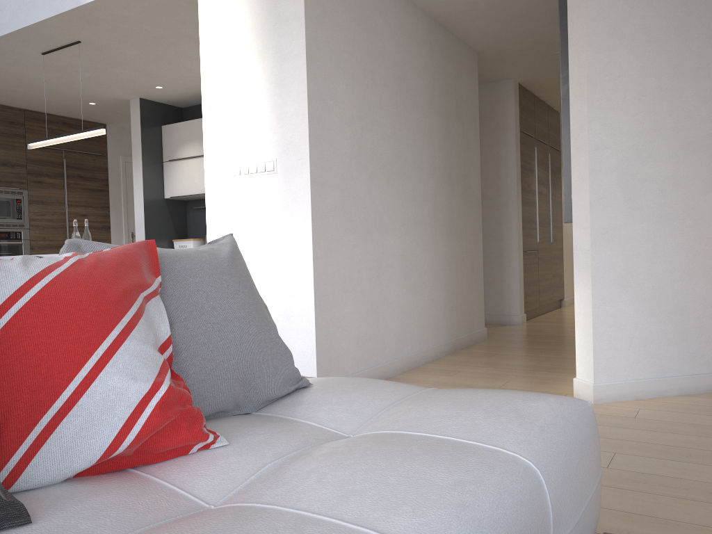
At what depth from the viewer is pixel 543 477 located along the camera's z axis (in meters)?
1.11

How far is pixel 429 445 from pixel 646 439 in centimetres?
174

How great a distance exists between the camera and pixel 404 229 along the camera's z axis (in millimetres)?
4101

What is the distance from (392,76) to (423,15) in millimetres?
749

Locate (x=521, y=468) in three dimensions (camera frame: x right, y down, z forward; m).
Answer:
(0.29, 0.35, 1.08)

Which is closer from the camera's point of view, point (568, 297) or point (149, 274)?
point (149, 274)

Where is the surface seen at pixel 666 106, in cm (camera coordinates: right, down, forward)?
(159, -82, 315)

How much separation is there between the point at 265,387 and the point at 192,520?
613mm

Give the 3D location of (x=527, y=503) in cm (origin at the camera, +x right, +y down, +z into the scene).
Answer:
(28, 39, 101)

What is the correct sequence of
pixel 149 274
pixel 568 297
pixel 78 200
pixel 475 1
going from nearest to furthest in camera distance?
pixel 149 274, pixel 475 1, pixel 78 200, pixel 568 297

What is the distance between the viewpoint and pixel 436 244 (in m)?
4.54

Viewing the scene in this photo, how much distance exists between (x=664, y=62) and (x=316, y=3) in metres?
1.82

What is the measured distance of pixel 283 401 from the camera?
1.51m

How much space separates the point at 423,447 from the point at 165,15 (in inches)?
162

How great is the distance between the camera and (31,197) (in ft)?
22.6

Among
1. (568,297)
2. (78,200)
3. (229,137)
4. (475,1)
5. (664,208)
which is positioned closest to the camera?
(664,208)

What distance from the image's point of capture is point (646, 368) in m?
3.15

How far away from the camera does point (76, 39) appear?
476 centimetres

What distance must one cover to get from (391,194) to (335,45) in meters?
0.99

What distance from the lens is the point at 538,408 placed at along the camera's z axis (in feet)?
4.53

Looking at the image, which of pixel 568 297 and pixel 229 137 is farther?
pixel 568 297

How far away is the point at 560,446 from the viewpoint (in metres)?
1.24

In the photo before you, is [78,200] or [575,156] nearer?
[575,156]
